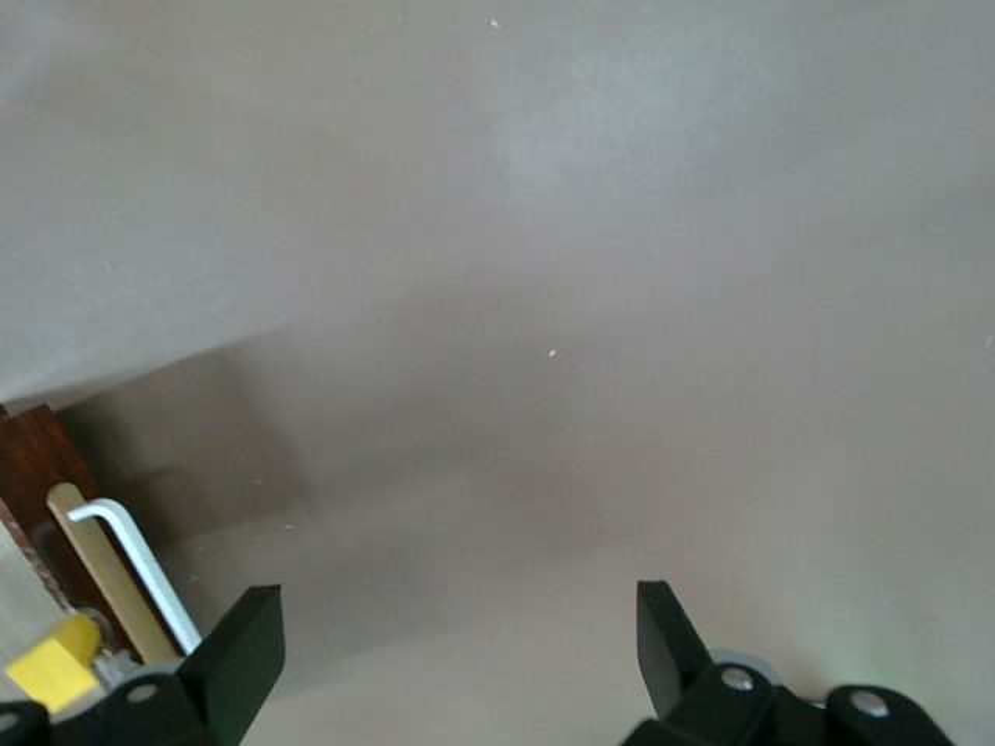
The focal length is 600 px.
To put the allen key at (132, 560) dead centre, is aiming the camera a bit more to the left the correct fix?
yes

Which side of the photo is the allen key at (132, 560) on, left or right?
left

